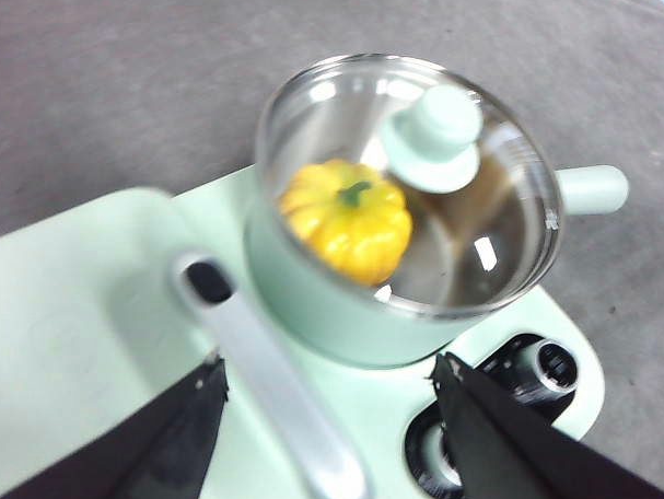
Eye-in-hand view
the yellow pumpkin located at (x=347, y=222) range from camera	270 mm
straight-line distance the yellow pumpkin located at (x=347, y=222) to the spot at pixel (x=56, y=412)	161 mm
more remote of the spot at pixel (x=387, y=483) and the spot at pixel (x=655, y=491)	The spot at pixel (x=387, y=483)
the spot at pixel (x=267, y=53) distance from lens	473 mm
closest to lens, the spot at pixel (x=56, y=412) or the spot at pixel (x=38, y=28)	The spot at pixel (x=56, y=412)
